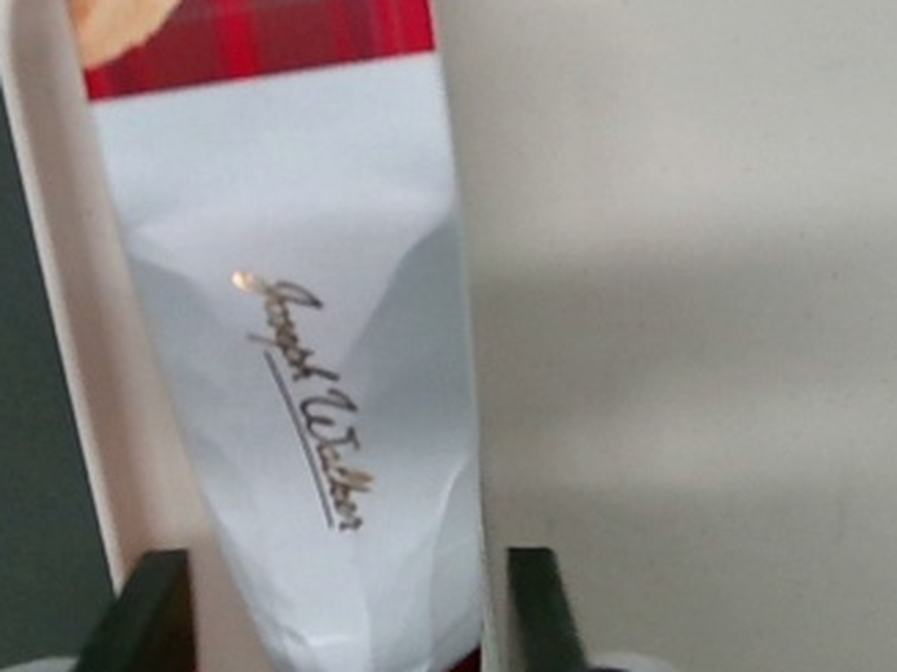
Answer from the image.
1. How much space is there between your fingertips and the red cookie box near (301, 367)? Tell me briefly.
The separation between the fingertips and the red cookie box near (301, 367) measures 5.0 cm.
